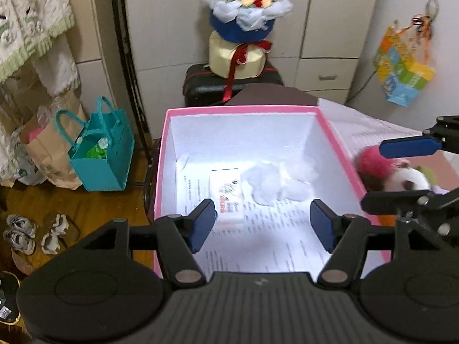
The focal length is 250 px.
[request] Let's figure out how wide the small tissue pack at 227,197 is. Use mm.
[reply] 40 millimetres
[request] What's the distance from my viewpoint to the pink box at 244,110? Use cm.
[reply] 32.1 centimetres
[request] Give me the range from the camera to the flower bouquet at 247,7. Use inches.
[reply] 23.3 inches
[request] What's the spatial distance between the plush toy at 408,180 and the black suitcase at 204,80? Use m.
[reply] 0.708 metres
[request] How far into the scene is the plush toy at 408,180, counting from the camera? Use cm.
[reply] 32.1 centimetres
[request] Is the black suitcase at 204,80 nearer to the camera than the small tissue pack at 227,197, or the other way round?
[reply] the small tissue pack
